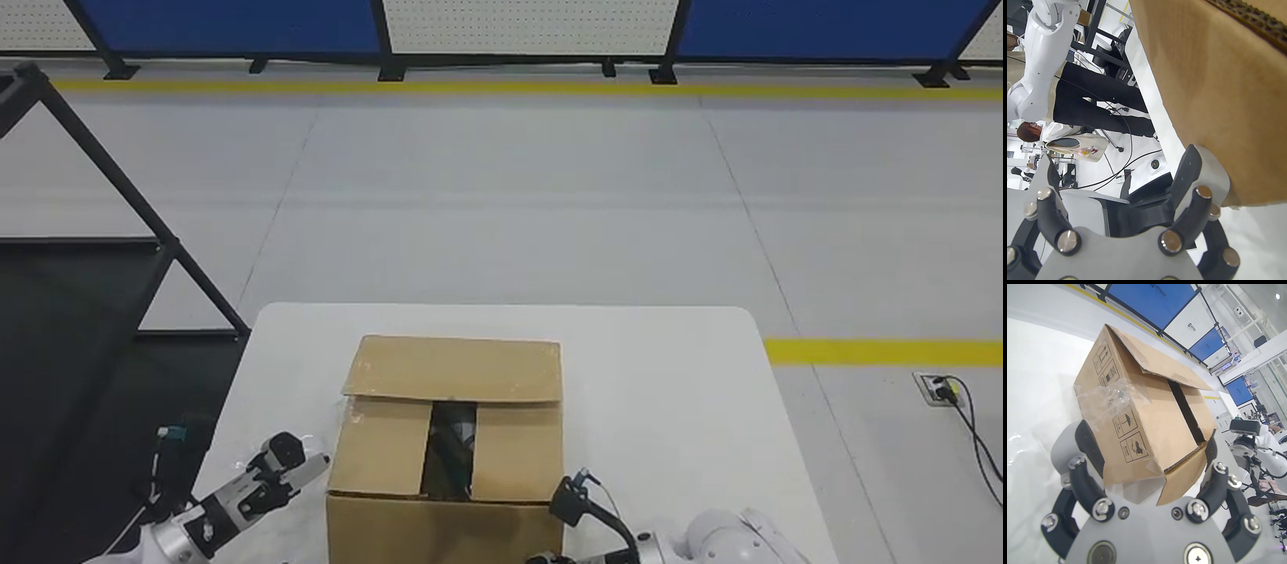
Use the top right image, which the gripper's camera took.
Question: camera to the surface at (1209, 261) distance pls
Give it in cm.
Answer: Roughly 6.8 centimetres

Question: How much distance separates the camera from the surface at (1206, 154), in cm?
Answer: Roughly 9.4 centimetres

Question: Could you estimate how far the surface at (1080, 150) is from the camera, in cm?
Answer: Roughly 117.8 centimetres

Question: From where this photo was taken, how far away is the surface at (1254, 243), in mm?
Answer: Roughly 164 millimetres

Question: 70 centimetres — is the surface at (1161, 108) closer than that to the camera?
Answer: Yep

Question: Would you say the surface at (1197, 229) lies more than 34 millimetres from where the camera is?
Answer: Yep

